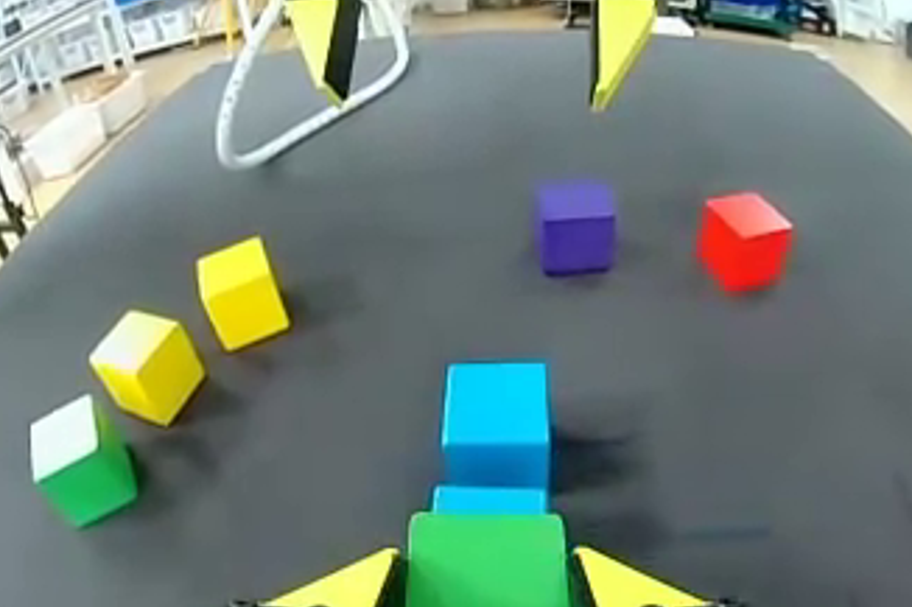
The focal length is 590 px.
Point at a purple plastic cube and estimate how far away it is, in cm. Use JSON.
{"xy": [580, 222], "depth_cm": 24.1}
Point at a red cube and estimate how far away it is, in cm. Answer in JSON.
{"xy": [748, 236], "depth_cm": 22.8}
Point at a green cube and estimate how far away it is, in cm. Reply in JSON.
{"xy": [82, 468], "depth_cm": 15.7}
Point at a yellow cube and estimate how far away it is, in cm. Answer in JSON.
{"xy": [149, 370], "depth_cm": 19.0}
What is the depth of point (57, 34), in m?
3.361
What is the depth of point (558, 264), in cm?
25.5
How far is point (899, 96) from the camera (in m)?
2.560
